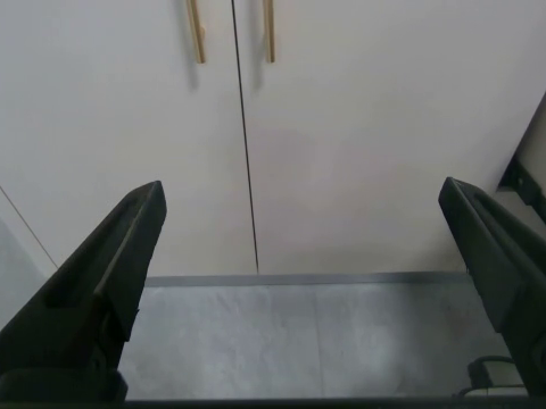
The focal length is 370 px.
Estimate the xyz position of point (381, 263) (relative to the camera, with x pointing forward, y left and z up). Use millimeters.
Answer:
(768, -228, -123)

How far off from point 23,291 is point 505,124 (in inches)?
34.51

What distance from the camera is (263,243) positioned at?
70.8cm

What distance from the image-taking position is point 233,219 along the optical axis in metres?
0.658

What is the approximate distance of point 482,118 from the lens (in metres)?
0.519

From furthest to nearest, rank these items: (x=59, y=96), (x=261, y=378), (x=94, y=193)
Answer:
(x=261, y=378) → (x=94, y=193) → (x=59, y=96)

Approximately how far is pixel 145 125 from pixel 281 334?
536 millimetres

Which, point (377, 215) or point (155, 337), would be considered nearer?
point (377, 215)

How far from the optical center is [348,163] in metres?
0.573

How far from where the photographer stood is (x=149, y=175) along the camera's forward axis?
0.579 metres

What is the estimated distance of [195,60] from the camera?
454mm

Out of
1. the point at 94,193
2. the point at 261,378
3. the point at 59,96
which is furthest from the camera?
the point at 261,378

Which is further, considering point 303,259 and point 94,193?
point 303,259

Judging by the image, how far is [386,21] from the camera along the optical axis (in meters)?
0.422

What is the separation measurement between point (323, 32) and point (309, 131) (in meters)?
0.138

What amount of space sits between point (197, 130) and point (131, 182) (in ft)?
0.496

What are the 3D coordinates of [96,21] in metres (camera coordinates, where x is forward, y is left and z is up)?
(0.417, 0.200, 0.208)

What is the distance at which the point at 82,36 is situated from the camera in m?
0.429

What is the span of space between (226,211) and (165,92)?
0.234 metres

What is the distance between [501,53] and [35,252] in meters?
0.830

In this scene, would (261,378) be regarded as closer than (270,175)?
No

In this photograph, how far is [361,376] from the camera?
0.740 m

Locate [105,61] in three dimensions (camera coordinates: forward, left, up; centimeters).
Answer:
(45.1, 20.5, 17.5)
